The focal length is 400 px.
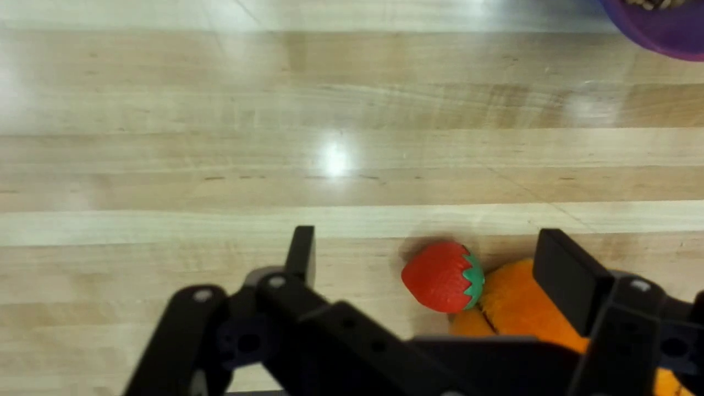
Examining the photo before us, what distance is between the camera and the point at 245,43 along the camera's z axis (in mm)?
198

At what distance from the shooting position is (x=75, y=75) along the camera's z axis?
202mm

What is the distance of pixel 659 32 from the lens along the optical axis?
17.1 centimetres

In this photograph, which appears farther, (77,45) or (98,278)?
(98,278)

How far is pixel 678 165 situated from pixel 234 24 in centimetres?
27.7

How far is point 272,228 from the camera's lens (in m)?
0.261

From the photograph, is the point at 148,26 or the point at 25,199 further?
the point at 25,199

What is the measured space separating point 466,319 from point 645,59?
0.599 feet

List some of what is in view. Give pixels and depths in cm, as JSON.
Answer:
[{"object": "strawberry", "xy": [441, 278], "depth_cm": 24.7}]

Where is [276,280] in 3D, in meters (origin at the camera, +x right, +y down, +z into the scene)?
(-0.021, 0.023, 0.113)

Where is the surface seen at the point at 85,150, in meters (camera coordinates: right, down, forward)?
(-0.148, -0.027, 0.224)

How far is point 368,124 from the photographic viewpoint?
226 mm

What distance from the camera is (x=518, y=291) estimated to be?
249mm

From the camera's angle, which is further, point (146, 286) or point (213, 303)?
point (146, 286)

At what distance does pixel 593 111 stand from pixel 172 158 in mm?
242

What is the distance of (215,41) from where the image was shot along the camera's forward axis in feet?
0.647

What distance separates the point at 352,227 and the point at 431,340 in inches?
6.77

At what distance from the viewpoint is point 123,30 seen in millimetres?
192
